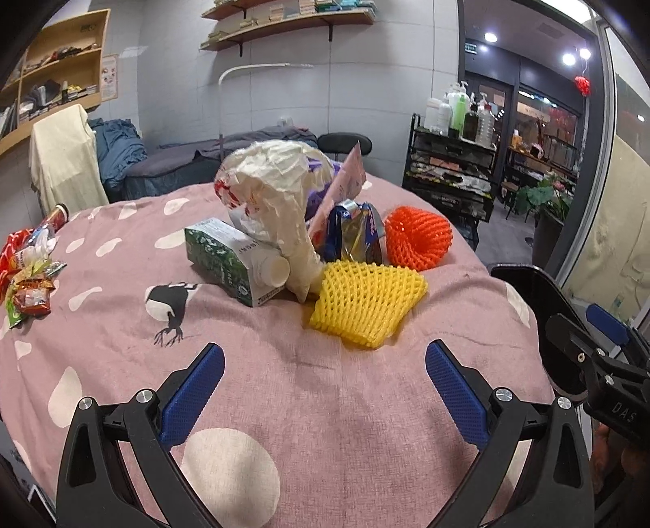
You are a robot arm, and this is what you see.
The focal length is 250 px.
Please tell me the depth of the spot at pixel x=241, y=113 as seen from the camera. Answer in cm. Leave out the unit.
147.3
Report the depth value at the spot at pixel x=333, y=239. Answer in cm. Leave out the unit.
25.6
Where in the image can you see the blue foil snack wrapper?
x=354, y=238
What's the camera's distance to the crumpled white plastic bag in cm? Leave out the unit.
12.8
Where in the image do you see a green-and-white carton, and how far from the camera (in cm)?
x=232, y=260, 21.5 centimeters
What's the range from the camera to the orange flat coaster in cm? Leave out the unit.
Not in the image
